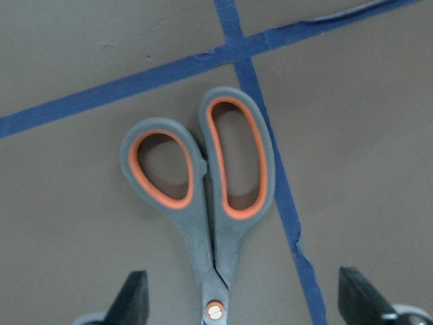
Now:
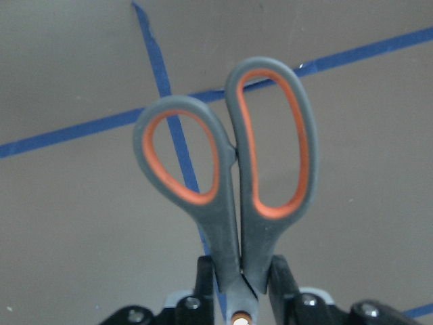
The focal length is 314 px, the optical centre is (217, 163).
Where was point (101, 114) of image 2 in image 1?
[136, 67]
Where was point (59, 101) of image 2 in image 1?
[74, 51]
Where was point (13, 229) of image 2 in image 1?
[12, 248]
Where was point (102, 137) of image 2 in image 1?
[139, 102]
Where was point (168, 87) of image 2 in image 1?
[237, 20]
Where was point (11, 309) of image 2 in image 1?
out of view
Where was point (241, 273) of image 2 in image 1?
moved
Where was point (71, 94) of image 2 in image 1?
[91, 38]
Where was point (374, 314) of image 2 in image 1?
on the gripper
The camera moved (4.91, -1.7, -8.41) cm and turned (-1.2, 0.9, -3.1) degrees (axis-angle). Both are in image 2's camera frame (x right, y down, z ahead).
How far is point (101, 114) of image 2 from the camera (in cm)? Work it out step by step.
Match in image 1: (136, 67)
Lens distortion: small
Corrected for the turn = (136, 67) rotated by (1.2, -0.9, 3.1) degrees = (136, 55)
Disparity in y = 55 - 114 = -59 px
Pixels from centre = 55 - 163 = -108 px
Depth = (focal length * move down - pixels from centre * move ahead) / disparity = (314 * (-1.7) - (-108) * (-8.41)) / (-59) = (-533.8 - 908.28) / (-59) = -1442.08 / (-59) = 24.4 cm
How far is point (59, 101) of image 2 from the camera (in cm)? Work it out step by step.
Match in image 1: (74, 51)
Lens distortion: small
Corrected for the turn = (74, 51) rotated by (1.2, -0.9, 3.1) degrees = (73, 35)
Disparity in y = 35 - 101 = -66 px
Pixels from centre = 35 - 163 = -128 px
Depth = (focal length * move down - pixels from centre * move ahead) / disparity = (314 * (-1.7) - (-128) * (-8.41)) / (-66) = (-533.8 - 1076.48) / (-66) = -1610.28 / (-66) = 24.4 cm
